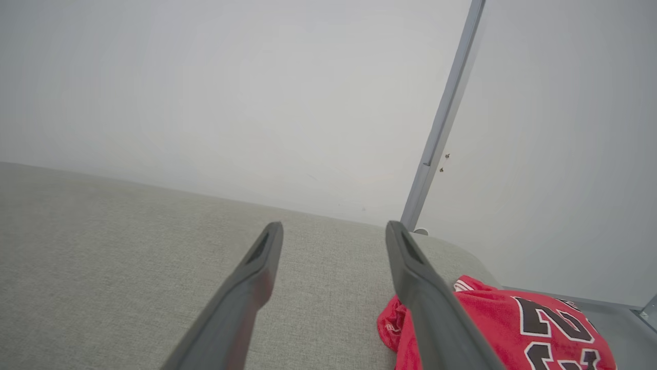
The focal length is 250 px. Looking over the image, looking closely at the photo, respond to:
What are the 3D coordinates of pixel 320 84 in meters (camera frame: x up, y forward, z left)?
(0.210, 0.539, 0.016)

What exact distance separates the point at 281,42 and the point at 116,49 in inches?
13.51

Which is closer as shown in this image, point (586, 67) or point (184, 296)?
point (184, 296)

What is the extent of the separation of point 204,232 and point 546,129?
77.2 cm

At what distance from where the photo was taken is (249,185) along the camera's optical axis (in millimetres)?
630

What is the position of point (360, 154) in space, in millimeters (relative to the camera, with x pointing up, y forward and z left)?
(68, 604, -77)

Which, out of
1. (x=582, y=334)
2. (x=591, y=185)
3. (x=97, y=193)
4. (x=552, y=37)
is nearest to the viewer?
(x=582, y=334)

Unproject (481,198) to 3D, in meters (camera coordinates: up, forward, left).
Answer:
(-0.041, 0.681, -0.412)

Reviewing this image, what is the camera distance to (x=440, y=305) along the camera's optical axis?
68mm

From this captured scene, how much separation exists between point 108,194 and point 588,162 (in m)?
1.064

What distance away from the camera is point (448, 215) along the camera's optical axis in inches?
27.73

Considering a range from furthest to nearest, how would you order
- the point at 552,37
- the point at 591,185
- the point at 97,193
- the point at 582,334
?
the point at 591,185, the point at 552,37, the point at 97,193, the point at 582,334

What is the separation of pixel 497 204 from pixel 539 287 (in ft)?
1.257

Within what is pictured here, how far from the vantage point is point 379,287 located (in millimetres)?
330

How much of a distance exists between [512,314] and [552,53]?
22.87 inches

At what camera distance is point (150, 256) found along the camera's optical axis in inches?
11.79

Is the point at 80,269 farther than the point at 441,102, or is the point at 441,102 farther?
the point at 441,102

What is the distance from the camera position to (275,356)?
22.7 centimetres

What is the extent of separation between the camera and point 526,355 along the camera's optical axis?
0.242 meters

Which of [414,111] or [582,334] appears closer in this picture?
[582,334]

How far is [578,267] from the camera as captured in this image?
77.8cm

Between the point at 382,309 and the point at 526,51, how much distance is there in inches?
24.03

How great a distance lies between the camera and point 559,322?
0.256 m
